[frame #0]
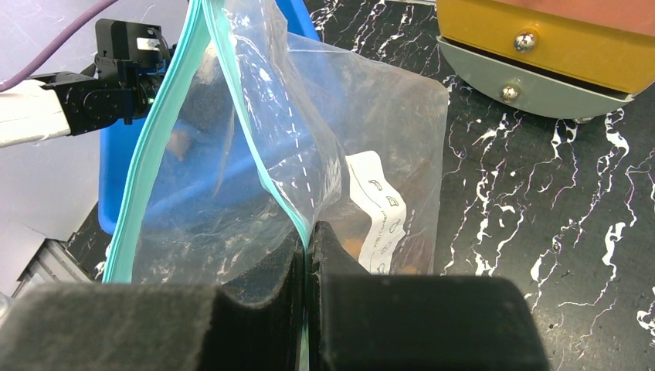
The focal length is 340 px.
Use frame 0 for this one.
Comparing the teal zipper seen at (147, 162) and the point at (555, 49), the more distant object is the point at (555, 49).
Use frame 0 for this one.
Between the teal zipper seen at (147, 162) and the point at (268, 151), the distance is 4.8 cm.
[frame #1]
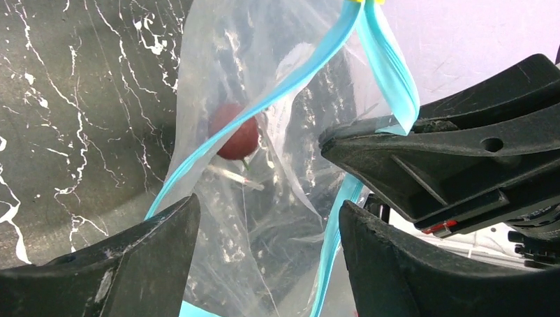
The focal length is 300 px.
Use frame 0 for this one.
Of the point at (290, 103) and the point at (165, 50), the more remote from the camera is the point at (165, 50).
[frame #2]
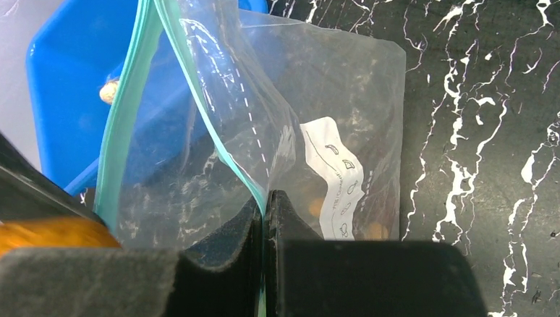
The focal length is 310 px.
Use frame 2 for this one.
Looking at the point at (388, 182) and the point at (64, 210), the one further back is the point at (388, 182).
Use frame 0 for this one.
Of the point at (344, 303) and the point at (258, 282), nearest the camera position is the point at (344, 303).
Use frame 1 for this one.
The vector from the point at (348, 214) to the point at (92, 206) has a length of 27.1 cm.
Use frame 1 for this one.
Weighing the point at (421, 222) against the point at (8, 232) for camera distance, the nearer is the point at (421, 222).
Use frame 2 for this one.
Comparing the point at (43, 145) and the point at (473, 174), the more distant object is the point at (43, 145).
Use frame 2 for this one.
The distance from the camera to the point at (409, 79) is 35.2 cm.
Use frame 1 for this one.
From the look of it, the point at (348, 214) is 12.3 cm from the camera.
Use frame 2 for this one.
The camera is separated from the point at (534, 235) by 27.9 cm.
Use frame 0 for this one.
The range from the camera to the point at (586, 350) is 33.9 cm.
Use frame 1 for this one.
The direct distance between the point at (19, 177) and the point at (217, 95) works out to 23.5 cm.
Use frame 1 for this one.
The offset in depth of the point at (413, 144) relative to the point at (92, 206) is -13.8 cm.
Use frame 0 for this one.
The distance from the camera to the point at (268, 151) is 11.6 cm.
